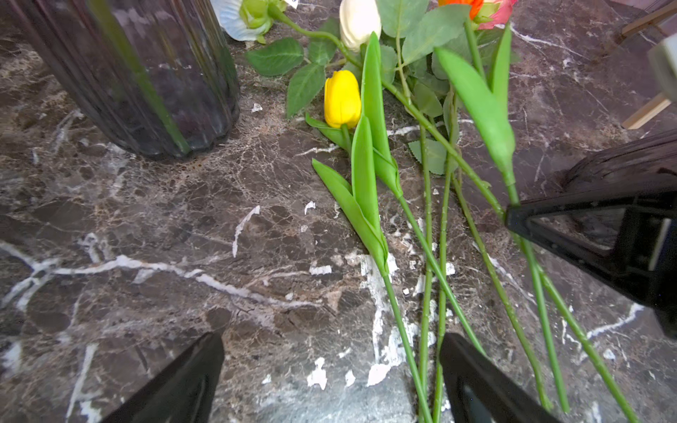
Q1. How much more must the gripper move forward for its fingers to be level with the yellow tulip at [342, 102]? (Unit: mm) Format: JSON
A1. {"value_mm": 157}

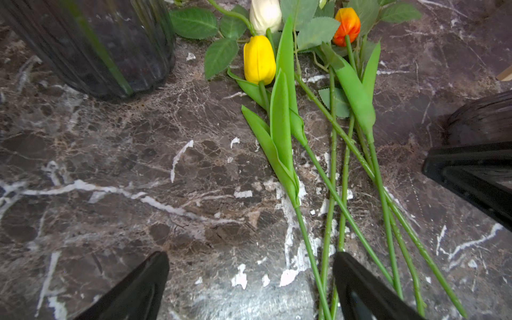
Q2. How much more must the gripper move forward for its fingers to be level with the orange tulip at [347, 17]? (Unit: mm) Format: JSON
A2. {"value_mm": 196}

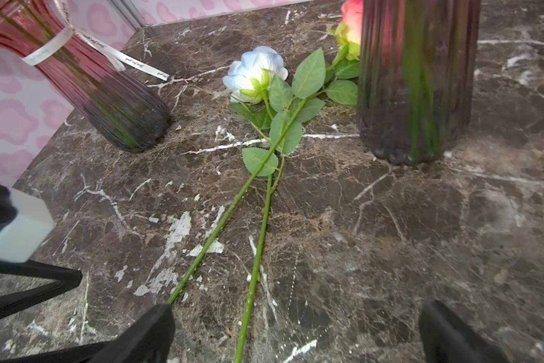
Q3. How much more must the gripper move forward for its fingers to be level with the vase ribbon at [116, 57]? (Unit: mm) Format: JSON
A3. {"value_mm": 321}

